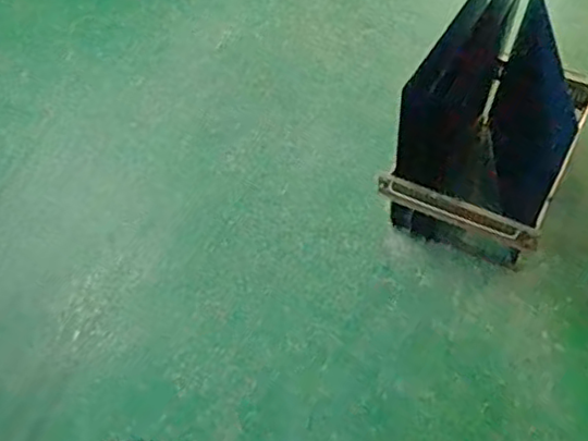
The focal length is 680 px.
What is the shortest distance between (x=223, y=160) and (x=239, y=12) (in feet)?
2.544

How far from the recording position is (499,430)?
1.614m

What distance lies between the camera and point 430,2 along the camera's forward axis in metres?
2.380

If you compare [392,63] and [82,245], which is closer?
[82,245]

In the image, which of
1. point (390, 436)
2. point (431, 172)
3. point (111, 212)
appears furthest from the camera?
point (111, 212)

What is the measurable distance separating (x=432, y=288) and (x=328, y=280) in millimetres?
278

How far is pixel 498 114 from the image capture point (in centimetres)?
180.5

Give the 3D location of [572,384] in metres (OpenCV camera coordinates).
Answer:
(0.653, 0.382, 1.633)

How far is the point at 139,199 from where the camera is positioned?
2.087 m

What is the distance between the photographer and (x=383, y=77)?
229.0cm

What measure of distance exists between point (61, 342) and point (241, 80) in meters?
1.086

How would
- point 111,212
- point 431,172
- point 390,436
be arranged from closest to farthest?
1. point 390,436
2. point 431,172
3. point 111,212

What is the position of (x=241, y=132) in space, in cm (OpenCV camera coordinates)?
(-17.2, -29.2, 223.1)

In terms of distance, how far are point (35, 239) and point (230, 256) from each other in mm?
584

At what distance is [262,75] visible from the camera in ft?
7.892

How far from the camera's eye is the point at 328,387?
1699 millimetres

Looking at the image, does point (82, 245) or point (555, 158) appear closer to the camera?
point (555, 158)

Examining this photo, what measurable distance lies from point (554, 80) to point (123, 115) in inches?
54.49

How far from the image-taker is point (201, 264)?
75.45 inches

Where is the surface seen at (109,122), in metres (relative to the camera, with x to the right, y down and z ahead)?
(-0.619, -0.332, 2.295)

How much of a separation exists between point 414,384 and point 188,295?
0.626m

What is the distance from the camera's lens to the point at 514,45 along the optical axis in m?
1.802
